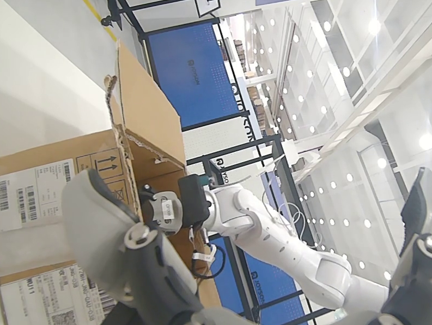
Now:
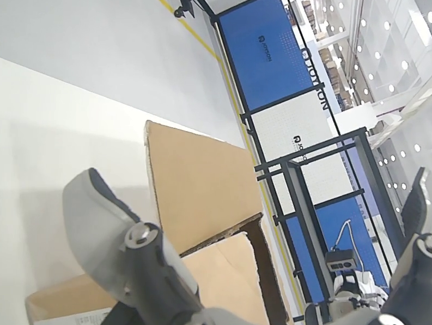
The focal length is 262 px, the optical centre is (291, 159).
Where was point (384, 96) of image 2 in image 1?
[305, 135]
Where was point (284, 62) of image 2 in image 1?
[211, 88]
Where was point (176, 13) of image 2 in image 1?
[103, 21]
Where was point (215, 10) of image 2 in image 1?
[145, 28]
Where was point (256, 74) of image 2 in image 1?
[183, 95]
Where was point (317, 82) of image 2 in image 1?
[243, 110]
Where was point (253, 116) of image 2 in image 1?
hidden
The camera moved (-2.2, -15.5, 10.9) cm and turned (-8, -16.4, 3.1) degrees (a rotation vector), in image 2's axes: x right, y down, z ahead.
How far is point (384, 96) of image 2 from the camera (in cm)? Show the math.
In image 1: (305, 135)
Lens distortion: small
With the camera's turn undone = (305, 135) rotated by (8, 16.4, -3.1) degrees = (382, 92)
Shift in y = 92 − 96 = -4 px, too small to triangulate
Depth by eye ≈ 559.4 cm
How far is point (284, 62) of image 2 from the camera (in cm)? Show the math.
In image 1: (211, 88)
Lens distortion: small
With the camera's turn undone = (211, 88) rotated by (8, 16.4, -3.1) degrees = (282, 54)
Shift in y = 54 − 62 = -8 px, too small to triangulate
Depth by eye ≈ 342.4 cm
